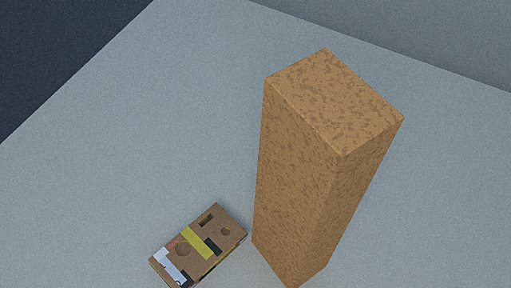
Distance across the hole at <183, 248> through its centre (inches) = 0.6
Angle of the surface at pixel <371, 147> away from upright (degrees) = 0
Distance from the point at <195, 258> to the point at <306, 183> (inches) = 7.3
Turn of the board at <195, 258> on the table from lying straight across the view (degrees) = 45
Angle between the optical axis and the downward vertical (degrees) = 35
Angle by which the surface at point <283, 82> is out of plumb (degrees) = 90
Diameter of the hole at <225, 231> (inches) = 0.4
